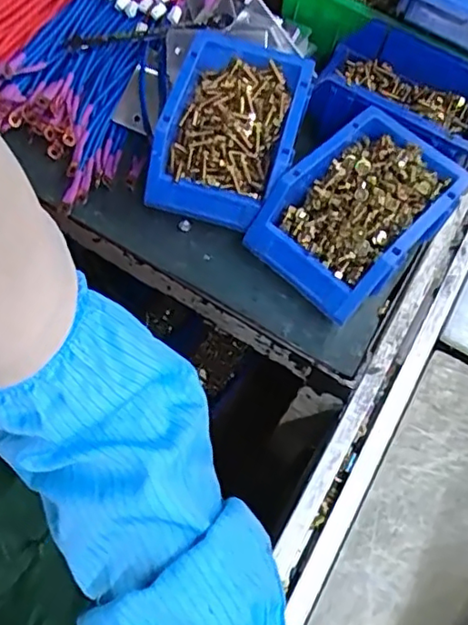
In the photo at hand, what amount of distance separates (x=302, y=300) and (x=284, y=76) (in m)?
0.19

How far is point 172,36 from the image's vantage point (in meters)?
0.54

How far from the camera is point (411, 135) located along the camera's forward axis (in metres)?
0.49

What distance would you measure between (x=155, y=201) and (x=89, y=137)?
93mm

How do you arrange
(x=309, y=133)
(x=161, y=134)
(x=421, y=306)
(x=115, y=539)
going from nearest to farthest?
(x=115, y=539)
(x=161, y=134)
(x=421, y=306)
(x=309, y=133)

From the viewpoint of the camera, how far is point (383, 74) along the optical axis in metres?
0.56

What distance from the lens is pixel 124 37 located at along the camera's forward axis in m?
0.57

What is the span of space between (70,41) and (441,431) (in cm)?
47.7

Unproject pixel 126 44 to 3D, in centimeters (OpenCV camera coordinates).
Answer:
(-10.1, -25.1, 56.1)

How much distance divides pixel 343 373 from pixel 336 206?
130 millimetres

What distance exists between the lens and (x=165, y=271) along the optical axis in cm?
49.1

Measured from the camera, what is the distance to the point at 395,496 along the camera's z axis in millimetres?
453

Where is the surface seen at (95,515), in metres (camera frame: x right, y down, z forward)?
(-0.071, 0.104, 0.311)

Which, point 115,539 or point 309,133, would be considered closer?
point 115,539

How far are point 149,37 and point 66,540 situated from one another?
1.461ft

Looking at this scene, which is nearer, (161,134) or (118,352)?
(118,352)

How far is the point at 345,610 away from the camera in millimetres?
415

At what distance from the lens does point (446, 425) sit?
1.581 ft

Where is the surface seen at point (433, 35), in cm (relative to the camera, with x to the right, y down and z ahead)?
(17.7, -24.6, 53.4)

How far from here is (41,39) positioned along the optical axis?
56.6 cm

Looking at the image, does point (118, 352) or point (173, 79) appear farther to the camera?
point (173, 79)

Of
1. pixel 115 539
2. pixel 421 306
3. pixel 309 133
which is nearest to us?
pixel 115 539

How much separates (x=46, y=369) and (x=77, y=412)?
2.6 cm
